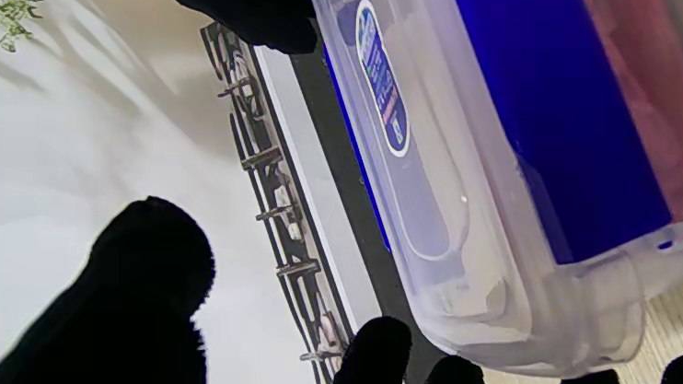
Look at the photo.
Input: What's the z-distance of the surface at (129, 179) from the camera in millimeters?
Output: ~450 millimetres
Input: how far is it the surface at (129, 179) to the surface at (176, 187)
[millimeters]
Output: ~39 millimetres
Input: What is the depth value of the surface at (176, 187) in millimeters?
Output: ~459 millimetres
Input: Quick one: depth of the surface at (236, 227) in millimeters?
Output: ~457 millimetres
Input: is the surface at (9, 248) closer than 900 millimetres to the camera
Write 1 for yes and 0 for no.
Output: 1
